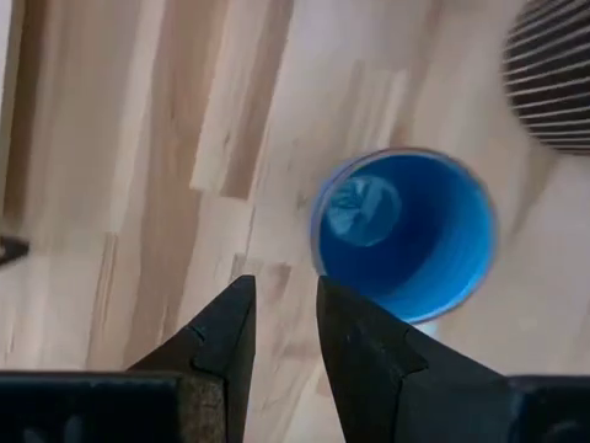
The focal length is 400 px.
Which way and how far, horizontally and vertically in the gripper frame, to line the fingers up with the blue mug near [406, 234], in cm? 9.5 cm to the right / 4.6 cm down
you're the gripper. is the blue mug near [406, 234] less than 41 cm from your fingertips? yes
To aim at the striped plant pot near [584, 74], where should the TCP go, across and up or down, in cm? 15.8 cm to the right / 5.9 cm up
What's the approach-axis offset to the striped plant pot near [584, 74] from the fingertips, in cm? about 12.0 cm
